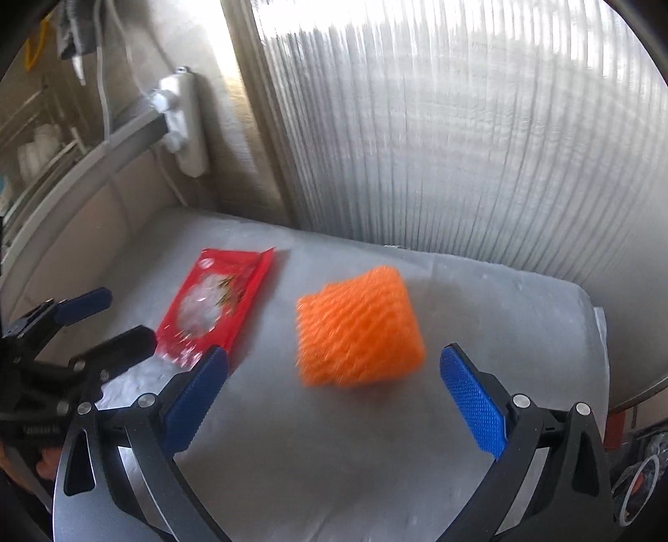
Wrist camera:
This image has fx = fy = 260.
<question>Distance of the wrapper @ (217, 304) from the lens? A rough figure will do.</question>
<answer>7 inches</answer>
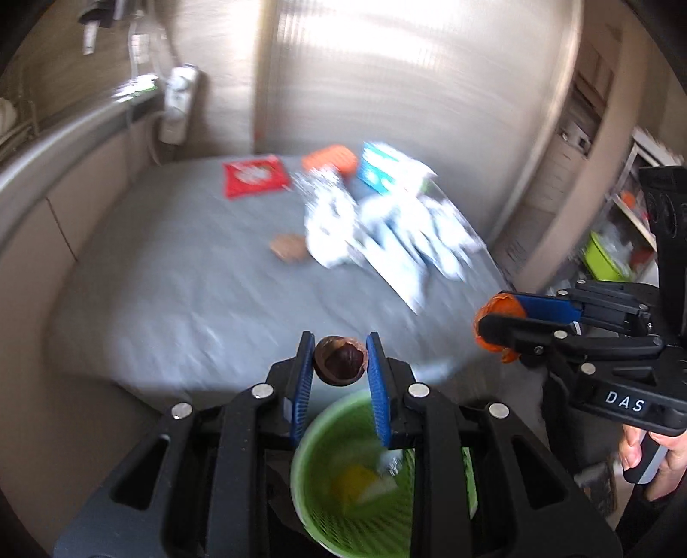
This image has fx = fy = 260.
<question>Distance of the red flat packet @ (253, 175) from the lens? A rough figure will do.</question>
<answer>14 inches</answer>
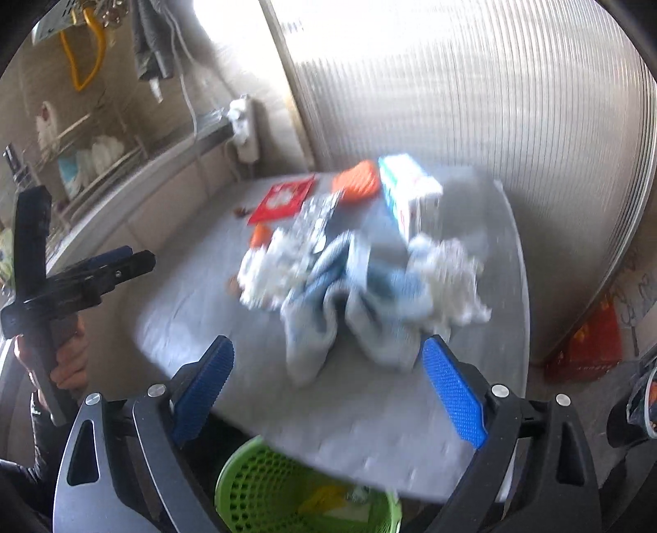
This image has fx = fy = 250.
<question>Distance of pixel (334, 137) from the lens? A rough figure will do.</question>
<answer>18 inches</answer>
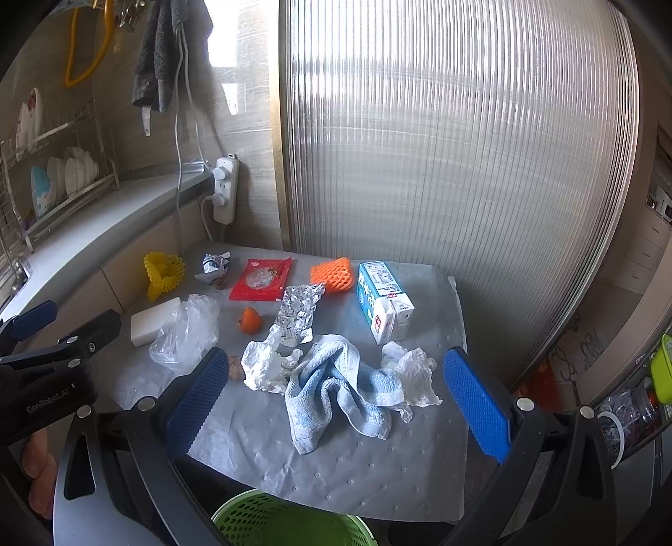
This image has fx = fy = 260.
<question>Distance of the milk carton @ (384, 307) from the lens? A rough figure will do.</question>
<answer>12 inches</answer>
